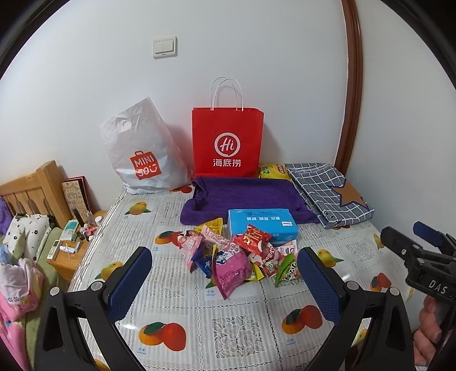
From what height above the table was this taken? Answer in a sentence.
The lens's height over the table is 30.5 centimetres.
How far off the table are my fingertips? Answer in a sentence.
To bring its tips level with the table, the hand must descend 20.6 centimetres.
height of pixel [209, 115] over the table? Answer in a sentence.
Measured up from the table, pixel [209, 115] is at 25.2 centimetres.
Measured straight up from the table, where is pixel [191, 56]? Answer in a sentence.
Relative to the table, the height of pixel [191, 56] is 47.6 centimetres.
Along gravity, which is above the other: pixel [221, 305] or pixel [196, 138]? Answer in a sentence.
The one that's higher is pixel [196, 138].
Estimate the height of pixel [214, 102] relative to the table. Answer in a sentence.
Measured up from the table, pixel [214, 102] is at 29.0 centimetres.
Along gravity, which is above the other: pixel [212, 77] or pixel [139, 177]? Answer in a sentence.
The one that's higher is pixel [212, 77].
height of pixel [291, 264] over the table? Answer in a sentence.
Pixel [291, 264] is 5.2 centimetres above the table.
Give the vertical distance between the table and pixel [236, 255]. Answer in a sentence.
Measured up from the table, pixel [236, 255] is at 6.4 centimetres.
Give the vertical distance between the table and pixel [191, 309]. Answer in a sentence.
Relative to the table, the height of pixel [191, 309] is 0.0 centimetres.
